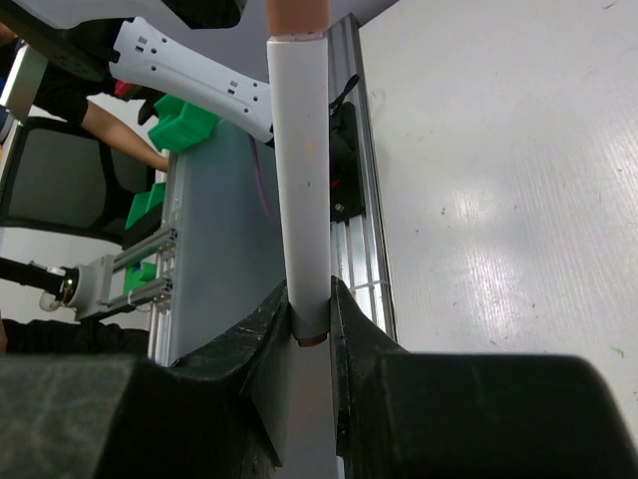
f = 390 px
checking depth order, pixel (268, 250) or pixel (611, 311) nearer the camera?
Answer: pixel (611, 311)
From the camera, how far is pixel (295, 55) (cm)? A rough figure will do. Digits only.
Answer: 8
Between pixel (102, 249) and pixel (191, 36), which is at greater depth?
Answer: pixel (102, 249)
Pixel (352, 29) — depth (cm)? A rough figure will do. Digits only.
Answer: 69
